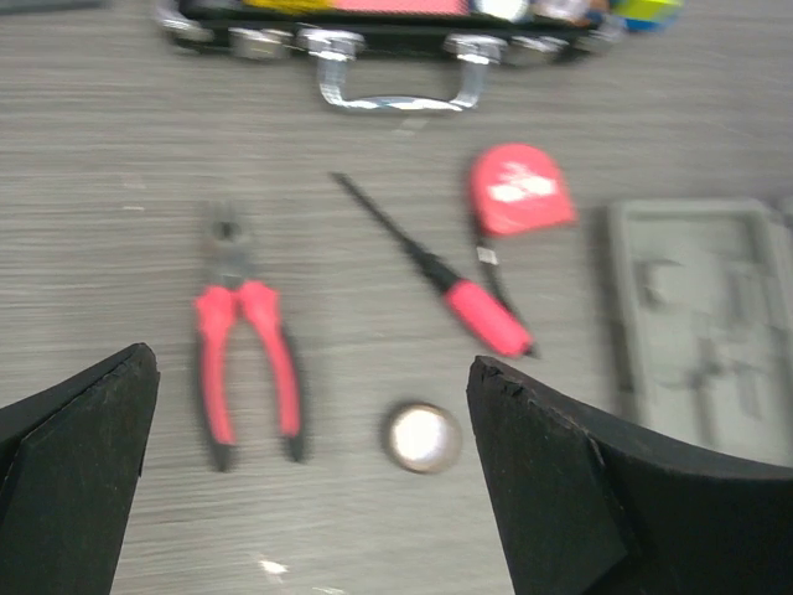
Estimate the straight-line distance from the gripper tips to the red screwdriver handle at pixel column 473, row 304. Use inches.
About 8.0 in.
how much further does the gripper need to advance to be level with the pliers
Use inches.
About 4.9 in.
